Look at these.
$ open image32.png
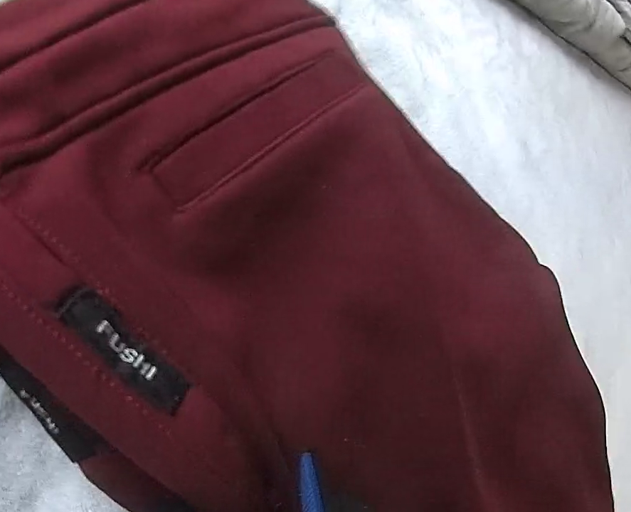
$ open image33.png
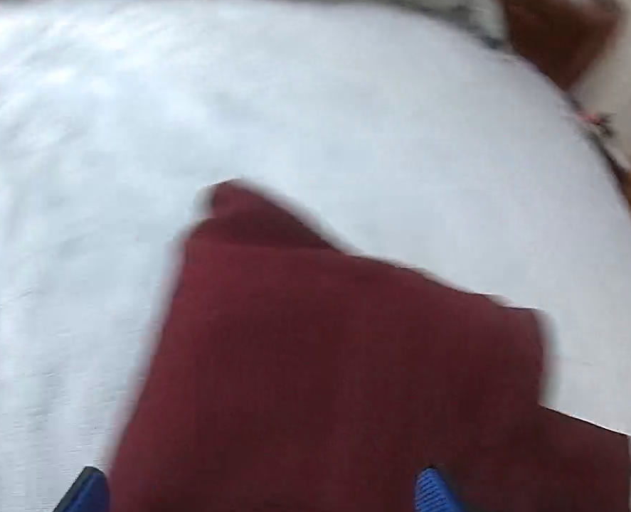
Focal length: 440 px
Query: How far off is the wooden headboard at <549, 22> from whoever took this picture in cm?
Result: 156.5 centimetres
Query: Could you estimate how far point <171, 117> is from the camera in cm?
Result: 32.4 centimetres
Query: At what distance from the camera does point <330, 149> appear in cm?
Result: 40.6 centimetres
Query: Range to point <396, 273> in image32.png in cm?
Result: 19.8 centimetres
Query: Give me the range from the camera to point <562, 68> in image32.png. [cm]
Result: 61.3 centimetres
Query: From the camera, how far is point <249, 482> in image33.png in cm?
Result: 13.9 centimetres
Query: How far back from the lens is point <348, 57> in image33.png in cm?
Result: 63.0 centimetres
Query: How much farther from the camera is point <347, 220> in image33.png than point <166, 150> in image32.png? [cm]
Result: 18.6 centimetres
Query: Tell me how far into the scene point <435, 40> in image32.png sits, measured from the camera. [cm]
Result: 36.9 centimetres
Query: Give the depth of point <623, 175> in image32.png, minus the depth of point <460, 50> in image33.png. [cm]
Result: -45.0 centimetres
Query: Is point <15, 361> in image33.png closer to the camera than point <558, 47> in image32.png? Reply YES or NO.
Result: YES
